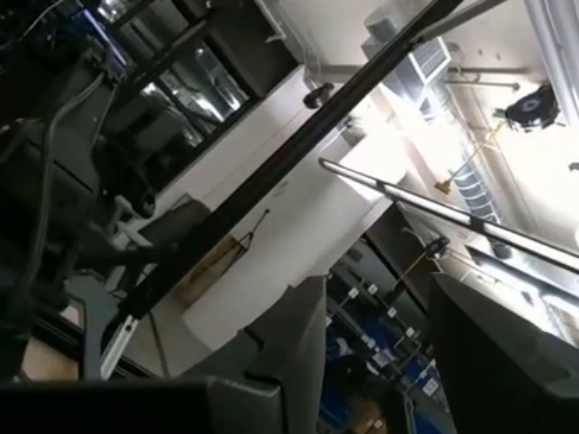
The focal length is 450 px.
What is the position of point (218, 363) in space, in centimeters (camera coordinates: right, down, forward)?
(-1.0, 2.1, 6.5)

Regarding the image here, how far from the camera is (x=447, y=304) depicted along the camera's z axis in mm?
87

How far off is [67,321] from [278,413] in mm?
876

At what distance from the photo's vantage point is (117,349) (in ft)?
2.396

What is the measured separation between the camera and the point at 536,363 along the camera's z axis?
60 millimetres

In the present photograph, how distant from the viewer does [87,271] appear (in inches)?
29.95

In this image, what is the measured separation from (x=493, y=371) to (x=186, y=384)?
52 millimetres

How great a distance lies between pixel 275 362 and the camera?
0.213ft

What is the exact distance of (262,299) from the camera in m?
4.765

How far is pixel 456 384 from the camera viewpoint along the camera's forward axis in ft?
0.276

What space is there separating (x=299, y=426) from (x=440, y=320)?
0.038 metres

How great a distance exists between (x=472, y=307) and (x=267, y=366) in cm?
4.1

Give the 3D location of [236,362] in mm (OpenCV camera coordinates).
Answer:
(-8, 21, 67)

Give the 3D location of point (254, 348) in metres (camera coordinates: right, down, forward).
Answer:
(-0.005, 0.020, 0.070)

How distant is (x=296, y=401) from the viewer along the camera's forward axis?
67 millimetres

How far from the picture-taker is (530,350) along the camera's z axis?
0.064 m
